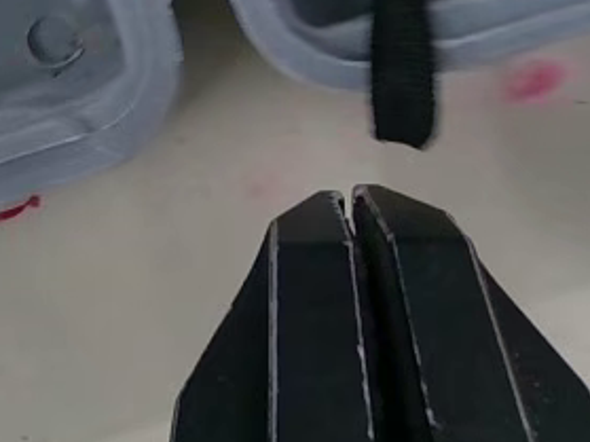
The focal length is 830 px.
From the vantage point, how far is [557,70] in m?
0.120

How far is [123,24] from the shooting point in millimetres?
102

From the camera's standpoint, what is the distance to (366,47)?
104 mm

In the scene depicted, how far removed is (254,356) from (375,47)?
0.049 meters

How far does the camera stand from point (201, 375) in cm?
6.7

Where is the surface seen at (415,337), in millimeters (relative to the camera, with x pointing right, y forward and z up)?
(10, 68, -9)

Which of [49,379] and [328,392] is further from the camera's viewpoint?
[49,379]

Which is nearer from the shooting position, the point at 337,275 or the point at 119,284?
the point at 337,275

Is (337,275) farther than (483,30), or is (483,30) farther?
(483,30)

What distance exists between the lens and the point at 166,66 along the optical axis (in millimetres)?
101

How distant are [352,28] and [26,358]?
6.3 cm

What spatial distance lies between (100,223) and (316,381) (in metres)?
0.060

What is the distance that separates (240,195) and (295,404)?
0.056 metres

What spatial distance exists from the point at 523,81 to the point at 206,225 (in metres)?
0.050

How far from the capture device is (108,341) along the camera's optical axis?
0.377 ft

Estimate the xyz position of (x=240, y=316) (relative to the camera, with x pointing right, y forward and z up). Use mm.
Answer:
(-5, 72, -8)

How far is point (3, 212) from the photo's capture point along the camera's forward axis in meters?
0.115

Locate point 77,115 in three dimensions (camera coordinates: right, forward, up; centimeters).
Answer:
(-2.8, 10.4, 1.4)

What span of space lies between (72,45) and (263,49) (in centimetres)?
2.8

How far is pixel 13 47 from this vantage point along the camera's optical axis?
11.1 cm

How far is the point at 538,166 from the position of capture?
0.118 m
